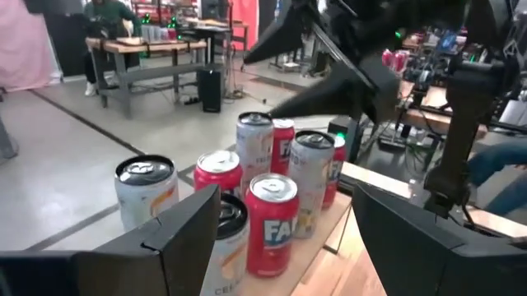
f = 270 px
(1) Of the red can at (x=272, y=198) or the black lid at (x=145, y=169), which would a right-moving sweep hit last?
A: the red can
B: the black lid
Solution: A
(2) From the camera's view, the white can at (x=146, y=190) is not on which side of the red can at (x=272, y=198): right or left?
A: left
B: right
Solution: B
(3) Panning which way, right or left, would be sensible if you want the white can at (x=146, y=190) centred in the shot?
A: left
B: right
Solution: A
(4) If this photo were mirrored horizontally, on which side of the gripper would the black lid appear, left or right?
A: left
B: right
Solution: B
